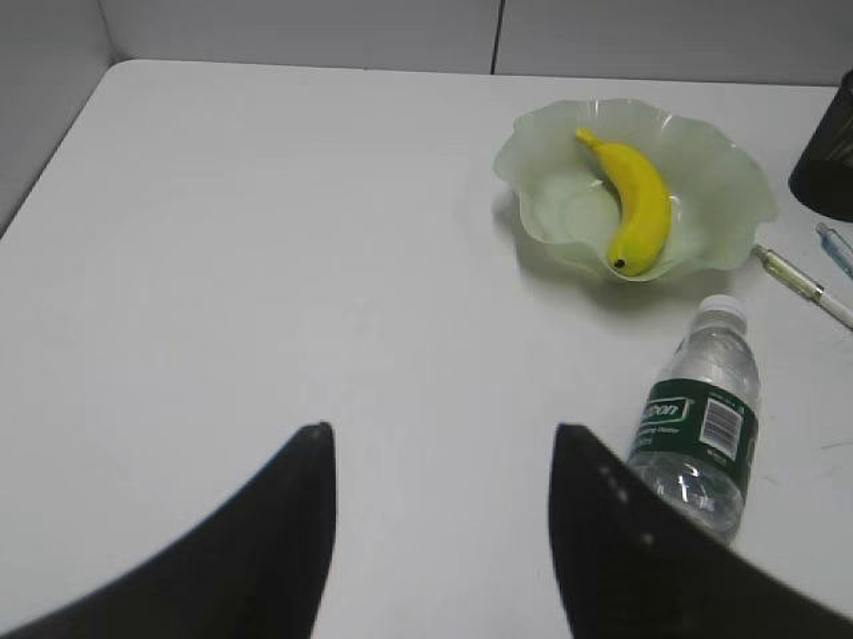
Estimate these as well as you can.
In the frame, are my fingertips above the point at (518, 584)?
yes

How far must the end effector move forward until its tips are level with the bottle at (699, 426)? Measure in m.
0.205 m

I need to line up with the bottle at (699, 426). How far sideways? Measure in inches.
right 5.6 in

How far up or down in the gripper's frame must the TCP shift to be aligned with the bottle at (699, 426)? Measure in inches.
down 4.6 in

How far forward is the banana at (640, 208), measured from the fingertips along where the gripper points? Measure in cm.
39.4 cm

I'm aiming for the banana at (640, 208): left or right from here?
right

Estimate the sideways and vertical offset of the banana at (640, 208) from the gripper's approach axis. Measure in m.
right 0.158 m, down 0.042 m

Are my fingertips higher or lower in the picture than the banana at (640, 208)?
lower

